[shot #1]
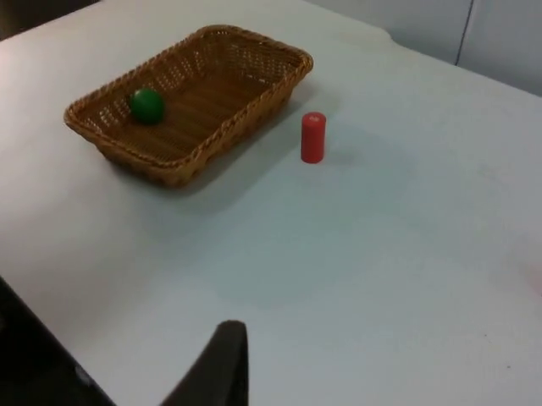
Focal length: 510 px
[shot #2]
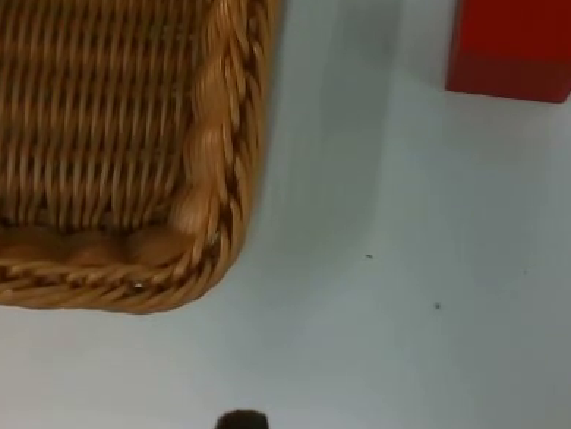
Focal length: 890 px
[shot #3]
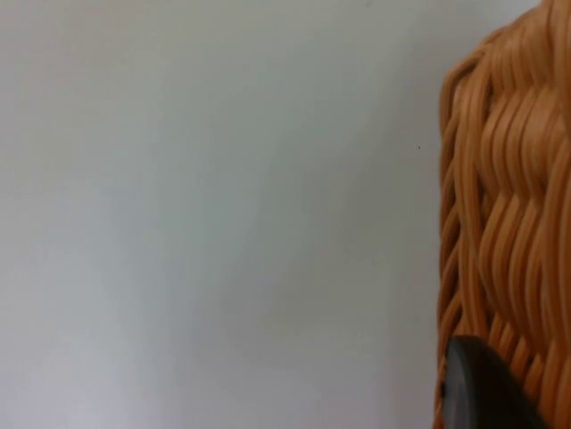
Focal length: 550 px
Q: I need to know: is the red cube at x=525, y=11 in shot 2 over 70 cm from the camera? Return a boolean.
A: false
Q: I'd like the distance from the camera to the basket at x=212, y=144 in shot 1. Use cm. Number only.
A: 59.4
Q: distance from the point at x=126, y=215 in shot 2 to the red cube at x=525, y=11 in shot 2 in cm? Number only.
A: 17.8
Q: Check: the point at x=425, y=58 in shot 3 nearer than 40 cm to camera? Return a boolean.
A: true
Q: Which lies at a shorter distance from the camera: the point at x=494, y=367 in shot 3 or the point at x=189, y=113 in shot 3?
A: point at x=494, y=367 in shot 3
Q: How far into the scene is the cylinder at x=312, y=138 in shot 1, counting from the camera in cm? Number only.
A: 62.4
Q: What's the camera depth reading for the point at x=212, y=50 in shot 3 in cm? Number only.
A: 24.6
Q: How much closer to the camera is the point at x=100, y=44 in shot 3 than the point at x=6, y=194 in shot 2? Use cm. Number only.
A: 14.9
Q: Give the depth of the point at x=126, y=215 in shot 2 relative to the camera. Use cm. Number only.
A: 37.3
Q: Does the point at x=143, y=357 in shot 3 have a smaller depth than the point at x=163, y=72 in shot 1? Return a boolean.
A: true
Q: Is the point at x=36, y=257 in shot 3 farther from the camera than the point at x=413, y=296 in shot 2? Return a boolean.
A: false
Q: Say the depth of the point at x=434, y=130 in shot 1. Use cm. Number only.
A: 69.7
